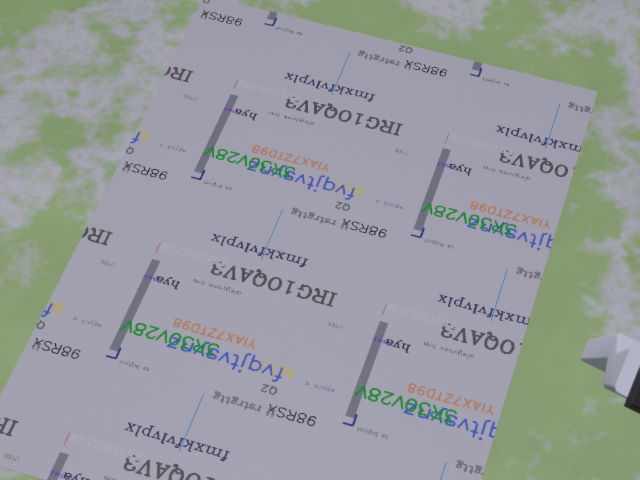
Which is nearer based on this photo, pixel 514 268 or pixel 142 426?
pixel 142 426

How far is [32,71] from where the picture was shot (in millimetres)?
902

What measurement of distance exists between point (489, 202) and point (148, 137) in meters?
0.169

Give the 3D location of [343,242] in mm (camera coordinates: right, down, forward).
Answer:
(11, 1, 840)

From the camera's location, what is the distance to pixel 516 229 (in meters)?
0.847

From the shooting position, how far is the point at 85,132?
878 millimetres

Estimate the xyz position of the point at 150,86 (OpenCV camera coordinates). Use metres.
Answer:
(-0.085, -0.077, 0.898)

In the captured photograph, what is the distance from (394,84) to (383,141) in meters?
0.039

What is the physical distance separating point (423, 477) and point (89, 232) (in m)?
0.200

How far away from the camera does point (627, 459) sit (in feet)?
2.529

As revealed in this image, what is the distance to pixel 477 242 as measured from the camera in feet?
2.762

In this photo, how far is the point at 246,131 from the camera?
881 mm

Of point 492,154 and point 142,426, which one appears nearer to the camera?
point 142,426

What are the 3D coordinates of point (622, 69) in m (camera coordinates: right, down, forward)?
(0.154, -0.087, 0.915)

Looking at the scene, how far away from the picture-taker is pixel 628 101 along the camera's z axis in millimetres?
901

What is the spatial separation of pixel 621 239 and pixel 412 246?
0.326 ft

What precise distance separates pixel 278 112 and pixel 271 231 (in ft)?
0.248

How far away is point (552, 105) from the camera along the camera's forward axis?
2.945 feet

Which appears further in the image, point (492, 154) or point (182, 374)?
point (492, 154)

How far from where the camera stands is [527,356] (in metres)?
0.803

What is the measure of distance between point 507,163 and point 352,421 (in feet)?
0.553
